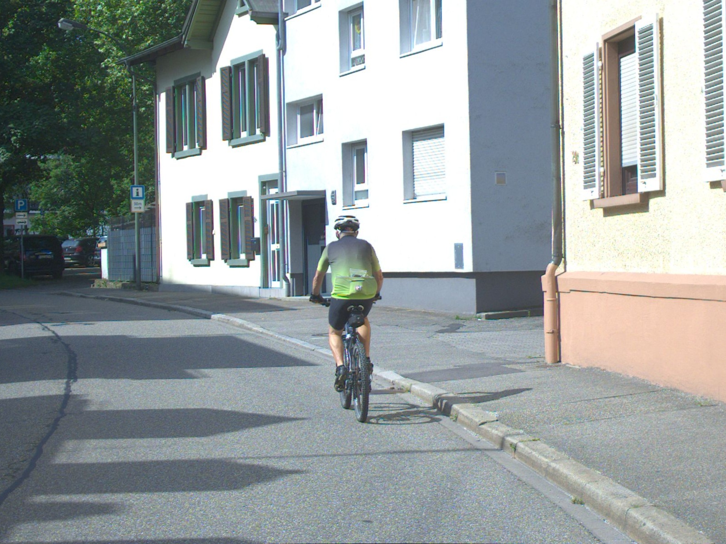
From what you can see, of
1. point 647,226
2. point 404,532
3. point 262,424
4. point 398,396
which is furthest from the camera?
point 398,396

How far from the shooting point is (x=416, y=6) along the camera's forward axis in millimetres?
30208

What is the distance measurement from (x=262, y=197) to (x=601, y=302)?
914 inches

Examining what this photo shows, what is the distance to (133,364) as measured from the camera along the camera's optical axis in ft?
64.2

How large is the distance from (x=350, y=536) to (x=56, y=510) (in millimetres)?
1850

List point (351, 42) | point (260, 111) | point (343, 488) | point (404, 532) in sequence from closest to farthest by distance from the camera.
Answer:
point (404, 532)
point (343, 488)
point (351, 42)
point (260, 111)

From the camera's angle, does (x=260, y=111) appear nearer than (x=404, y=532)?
No

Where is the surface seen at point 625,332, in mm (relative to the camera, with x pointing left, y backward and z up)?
(-2498, -14755, -570)

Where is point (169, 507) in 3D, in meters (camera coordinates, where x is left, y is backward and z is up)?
(1.13, -9.10, -1.36)

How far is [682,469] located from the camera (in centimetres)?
943

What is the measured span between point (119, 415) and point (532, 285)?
592 inches

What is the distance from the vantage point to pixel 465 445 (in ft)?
38.8

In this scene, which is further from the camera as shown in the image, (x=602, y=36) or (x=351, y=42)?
(x=351, y=42)

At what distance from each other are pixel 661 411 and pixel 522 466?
1.89 metres

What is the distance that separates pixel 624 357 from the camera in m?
14.8

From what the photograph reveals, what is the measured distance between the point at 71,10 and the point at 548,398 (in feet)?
147

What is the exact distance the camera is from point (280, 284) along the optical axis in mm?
37572

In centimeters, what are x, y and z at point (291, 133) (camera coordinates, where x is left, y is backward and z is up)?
(166, -3645, 323)

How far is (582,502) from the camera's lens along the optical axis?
9.27 m

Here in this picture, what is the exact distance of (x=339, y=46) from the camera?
3359 cm

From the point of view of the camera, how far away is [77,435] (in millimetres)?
12476

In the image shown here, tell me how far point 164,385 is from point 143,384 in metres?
0.29

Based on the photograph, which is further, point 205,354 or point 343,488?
point 205,354
